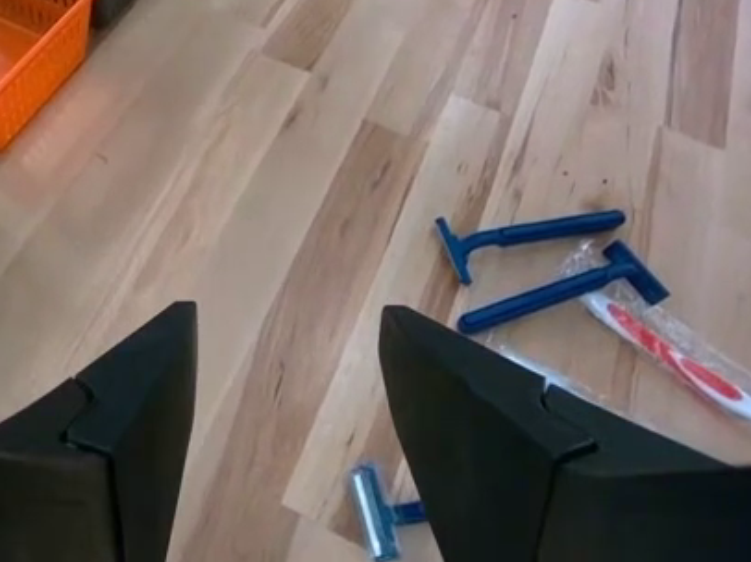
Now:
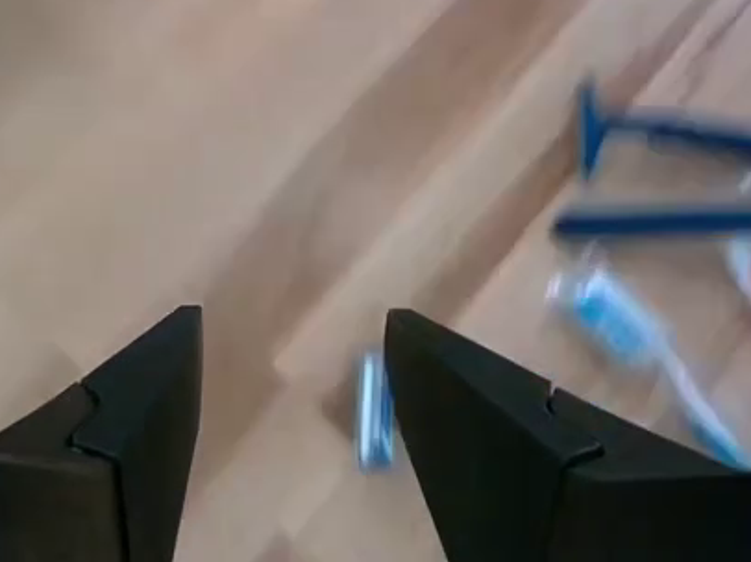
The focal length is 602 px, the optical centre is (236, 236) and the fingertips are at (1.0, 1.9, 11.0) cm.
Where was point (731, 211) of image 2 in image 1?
[578, 277]
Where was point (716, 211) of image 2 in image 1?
[568, 279]
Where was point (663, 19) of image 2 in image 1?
[477, 161]
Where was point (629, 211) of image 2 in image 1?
[507, 298]
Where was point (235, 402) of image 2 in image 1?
[263, 536]
